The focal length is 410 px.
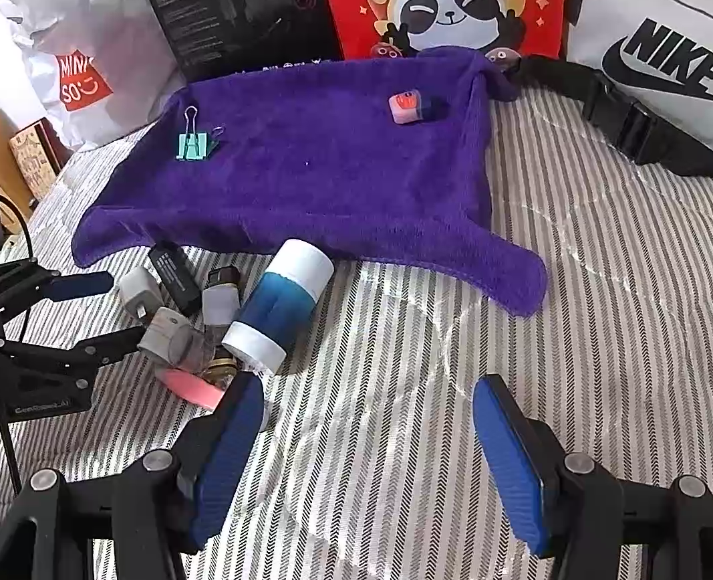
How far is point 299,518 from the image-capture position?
184mm

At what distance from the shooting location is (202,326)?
26.7 cm

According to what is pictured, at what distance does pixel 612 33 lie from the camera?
0.256 m

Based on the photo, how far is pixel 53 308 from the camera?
1.042 ft

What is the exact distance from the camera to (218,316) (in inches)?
9.14

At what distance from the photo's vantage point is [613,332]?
0.199 metres

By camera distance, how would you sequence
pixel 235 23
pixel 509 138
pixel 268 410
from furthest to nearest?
pixel 235 23 → pixel 509 138 → pixel 268 410

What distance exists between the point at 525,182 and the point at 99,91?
1.553 feet

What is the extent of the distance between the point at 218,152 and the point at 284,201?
4.70 inches

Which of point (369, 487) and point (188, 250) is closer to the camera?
point (369, 487)

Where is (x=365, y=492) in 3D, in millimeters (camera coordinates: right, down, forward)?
(4, 100, 186)

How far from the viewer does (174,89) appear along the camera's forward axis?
457mm

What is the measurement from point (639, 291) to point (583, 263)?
0.136 ft

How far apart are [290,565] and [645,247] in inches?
11.18

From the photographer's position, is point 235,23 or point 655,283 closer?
point 655,283

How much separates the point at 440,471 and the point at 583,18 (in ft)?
1.276

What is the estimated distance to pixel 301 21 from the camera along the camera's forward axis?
364mm

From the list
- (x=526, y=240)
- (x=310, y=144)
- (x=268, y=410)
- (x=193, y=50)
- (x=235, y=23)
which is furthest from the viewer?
(x=193, y=50)

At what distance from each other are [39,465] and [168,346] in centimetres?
16.4

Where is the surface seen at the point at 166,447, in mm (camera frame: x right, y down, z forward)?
(-116, 96, 218)

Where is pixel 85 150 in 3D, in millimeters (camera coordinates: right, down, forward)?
(-398, -199, 480)

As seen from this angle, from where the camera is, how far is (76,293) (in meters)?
0.255

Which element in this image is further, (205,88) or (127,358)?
(205,88)
